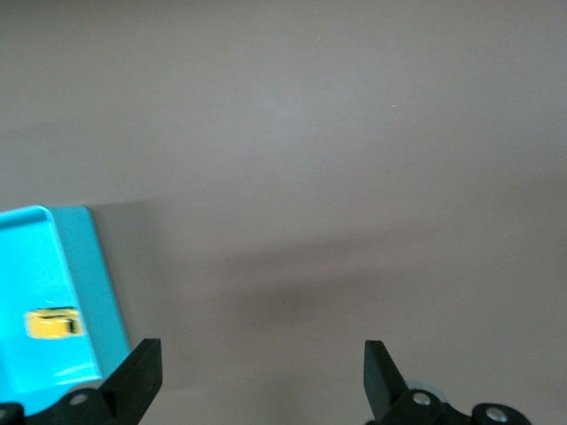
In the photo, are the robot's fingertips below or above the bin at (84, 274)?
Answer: below
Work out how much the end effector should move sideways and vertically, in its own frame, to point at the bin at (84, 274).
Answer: left by 28.8 centimeters; down by 5.4 centimeters
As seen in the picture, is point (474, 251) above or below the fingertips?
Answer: above
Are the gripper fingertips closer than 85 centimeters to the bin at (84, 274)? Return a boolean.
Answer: true
